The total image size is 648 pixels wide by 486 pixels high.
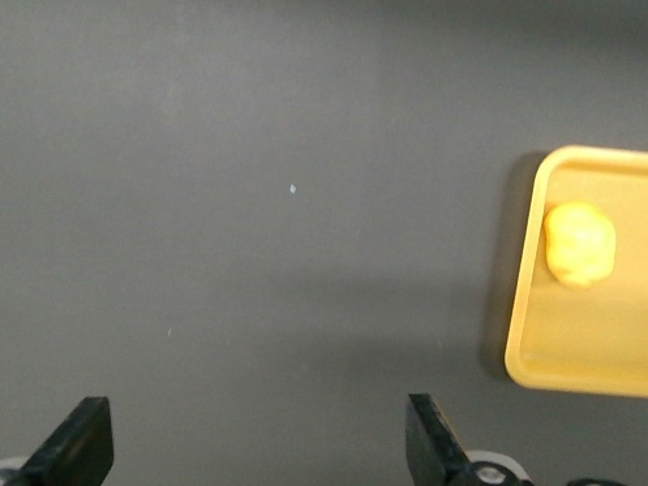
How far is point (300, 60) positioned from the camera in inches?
20.76

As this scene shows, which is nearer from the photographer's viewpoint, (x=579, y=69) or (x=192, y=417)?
(x=579, y=69)

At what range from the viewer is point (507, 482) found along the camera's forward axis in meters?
0.10

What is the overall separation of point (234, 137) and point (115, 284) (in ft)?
0.70

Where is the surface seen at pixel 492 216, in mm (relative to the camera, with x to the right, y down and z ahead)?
(185, -29, 569)

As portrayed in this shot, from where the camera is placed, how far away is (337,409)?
598mm

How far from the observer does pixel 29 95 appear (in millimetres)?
516

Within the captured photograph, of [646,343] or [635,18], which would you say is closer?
[635,18]

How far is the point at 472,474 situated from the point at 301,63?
1.592 feet

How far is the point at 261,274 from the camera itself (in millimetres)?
565

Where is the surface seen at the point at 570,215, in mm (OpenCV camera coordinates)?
(257, -29, 544)

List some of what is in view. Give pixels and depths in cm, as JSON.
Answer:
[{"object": "potato", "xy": [578, 244], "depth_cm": 53.9}]

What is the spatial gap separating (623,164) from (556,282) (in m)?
0.14

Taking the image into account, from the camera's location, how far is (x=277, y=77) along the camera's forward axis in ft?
1.74

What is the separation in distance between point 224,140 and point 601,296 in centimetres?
45.6

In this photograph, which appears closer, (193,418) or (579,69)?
(579,69)

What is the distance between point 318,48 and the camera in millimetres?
527

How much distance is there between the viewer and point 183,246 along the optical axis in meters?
0.55
